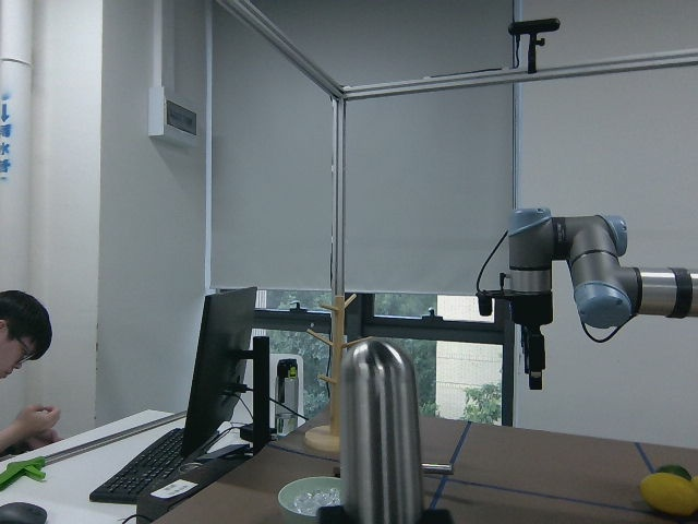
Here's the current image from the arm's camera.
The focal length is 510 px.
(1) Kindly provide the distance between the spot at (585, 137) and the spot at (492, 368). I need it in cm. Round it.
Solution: 127
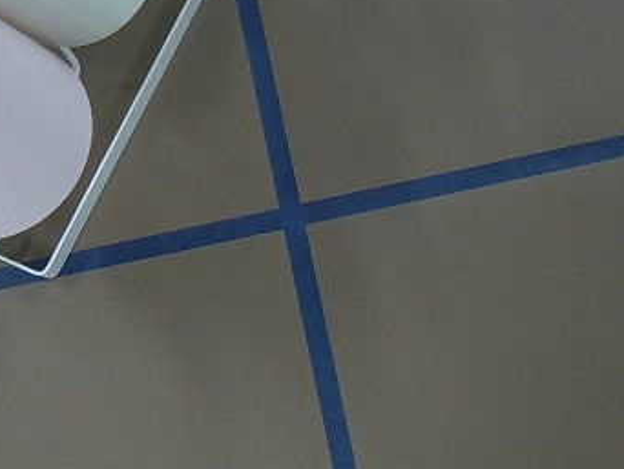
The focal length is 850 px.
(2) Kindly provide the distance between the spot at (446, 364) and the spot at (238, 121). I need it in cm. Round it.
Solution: 15
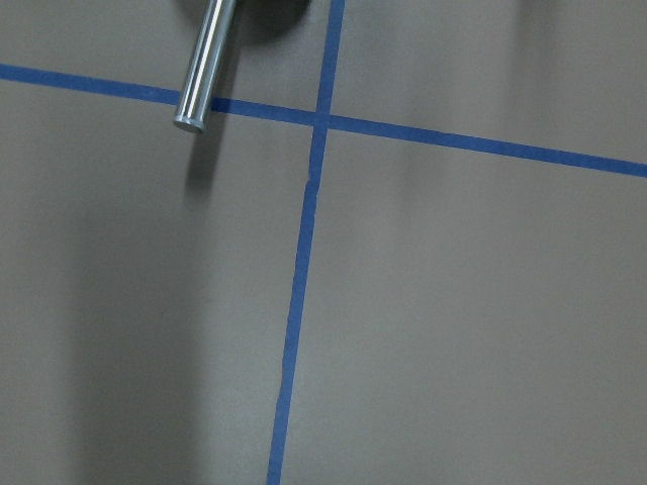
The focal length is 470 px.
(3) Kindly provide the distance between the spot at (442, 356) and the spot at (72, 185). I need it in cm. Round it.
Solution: 29
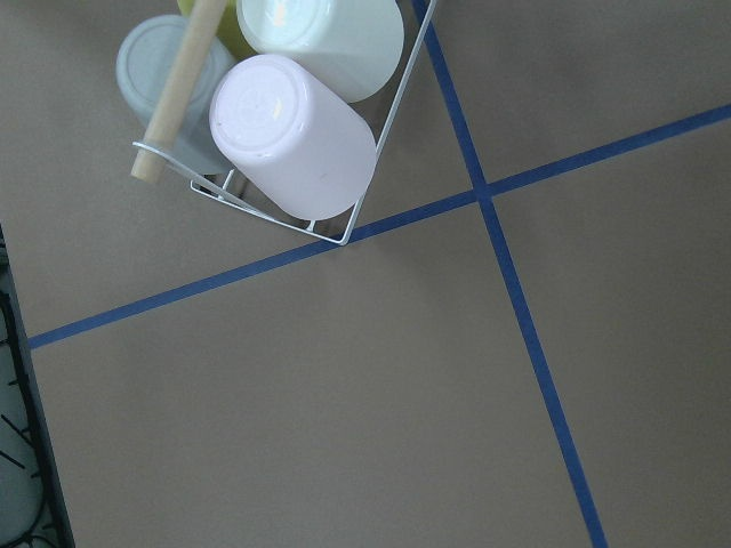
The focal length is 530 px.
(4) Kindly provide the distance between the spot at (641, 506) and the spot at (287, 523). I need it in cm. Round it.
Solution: 26
